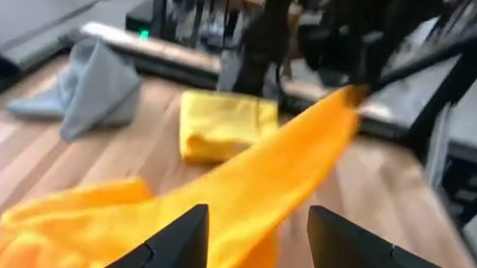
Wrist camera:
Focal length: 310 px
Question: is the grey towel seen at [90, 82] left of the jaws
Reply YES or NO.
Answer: YES

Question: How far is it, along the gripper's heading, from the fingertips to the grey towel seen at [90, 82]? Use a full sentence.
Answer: The approach depth from the fingertips to the grey towel seen at [90, 82] is about 14.2 in.

